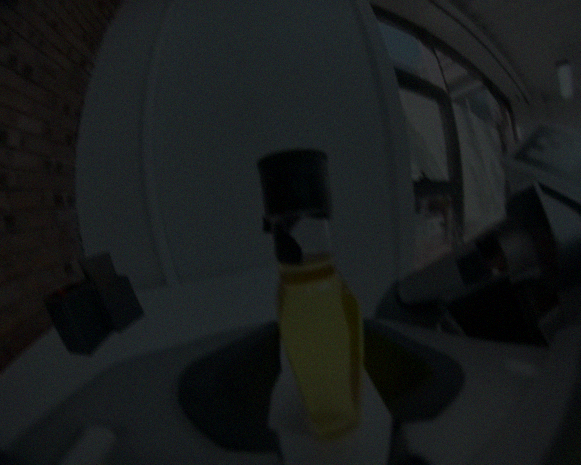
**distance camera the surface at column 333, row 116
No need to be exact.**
Around 54 cm.

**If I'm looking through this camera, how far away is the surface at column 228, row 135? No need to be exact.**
Around 50 cm.

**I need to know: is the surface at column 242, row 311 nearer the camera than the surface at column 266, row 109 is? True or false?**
True.

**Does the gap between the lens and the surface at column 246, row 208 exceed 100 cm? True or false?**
False.

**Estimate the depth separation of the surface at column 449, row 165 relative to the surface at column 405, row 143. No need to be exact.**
Around 42 cm.

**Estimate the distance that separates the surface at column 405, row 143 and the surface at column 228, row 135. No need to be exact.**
Around 66 cm.

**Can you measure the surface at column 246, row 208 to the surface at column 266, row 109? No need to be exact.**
Around 33 cm.

